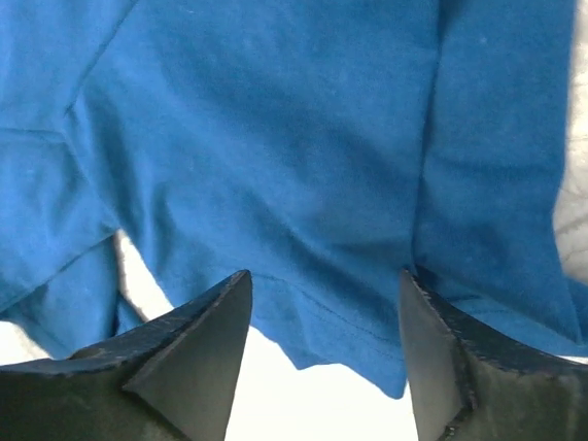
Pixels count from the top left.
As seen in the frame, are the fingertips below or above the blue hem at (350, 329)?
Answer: Above.
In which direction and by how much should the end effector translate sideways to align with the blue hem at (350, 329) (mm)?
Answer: Right by 11 millimetres.
